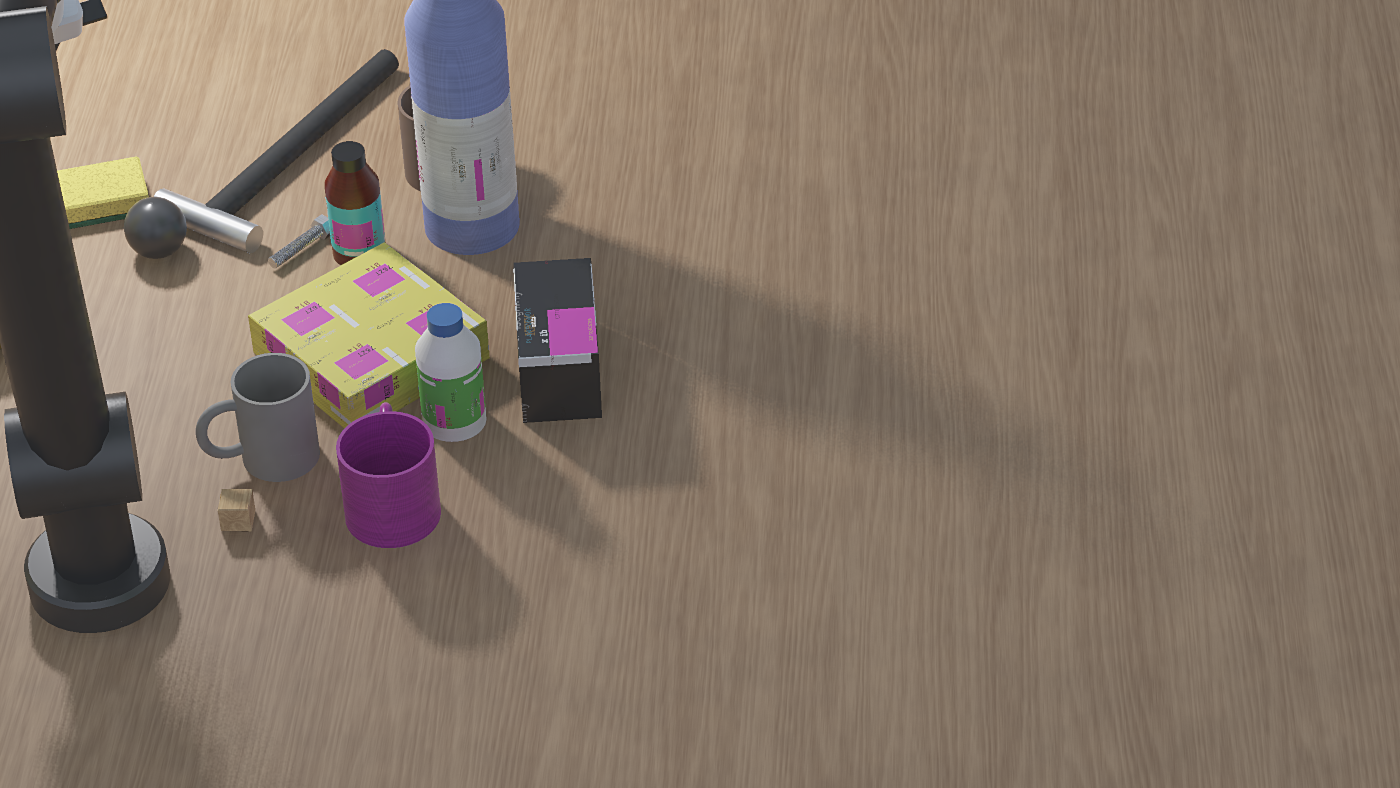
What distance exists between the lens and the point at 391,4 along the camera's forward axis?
323.2 cm

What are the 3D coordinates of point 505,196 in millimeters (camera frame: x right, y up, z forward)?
(-177, 179, 2909)

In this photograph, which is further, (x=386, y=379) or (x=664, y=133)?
(x=664, y=133)

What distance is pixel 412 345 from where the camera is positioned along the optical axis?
277.1 cm

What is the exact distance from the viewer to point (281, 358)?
270.2 cm

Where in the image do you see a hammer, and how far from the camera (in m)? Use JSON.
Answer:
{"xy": [277, 160], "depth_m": 3.008}

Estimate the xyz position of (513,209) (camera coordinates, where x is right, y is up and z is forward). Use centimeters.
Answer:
(-17.1, 16.9, 293.3)

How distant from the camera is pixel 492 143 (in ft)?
9.382

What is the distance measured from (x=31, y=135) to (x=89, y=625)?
1.806 feet

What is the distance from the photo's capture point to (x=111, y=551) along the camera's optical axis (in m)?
2.561

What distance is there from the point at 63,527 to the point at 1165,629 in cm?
88.1

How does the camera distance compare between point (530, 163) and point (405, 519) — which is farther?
point (530, 163)

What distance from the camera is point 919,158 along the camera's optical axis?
9.930ft

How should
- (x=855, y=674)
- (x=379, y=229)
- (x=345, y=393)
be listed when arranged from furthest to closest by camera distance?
(x=379, y=229)
(x=345, y=393)
(x=855, y=674)

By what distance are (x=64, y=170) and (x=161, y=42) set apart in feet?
0.810

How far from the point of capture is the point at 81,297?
92.82 inches

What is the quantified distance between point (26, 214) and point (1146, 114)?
4.058 feet

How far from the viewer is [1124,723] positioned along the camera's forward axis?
2.490m

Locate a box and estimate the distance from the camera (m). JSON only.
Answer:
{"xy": [359, 332], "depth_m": 2.786}
